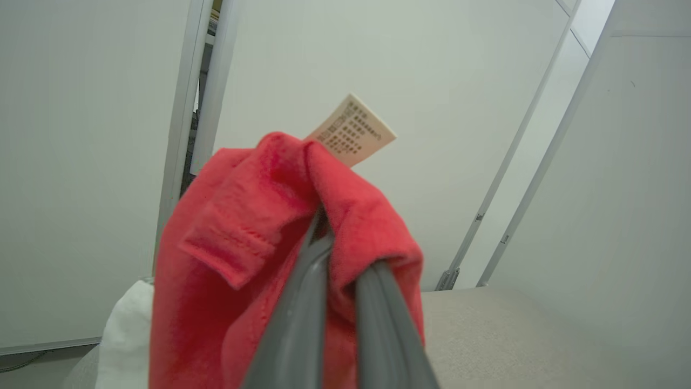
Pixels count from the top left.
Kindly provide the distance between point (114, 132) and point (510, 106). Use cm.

Roughly 103.0cm

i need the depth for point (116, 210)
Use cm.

Roughly 47.2cm

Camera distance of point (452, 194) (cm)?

Roughly 89.6cm

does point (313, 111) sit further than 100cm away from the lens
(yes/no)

No

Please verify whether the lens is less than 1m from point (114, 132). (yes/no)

Yes

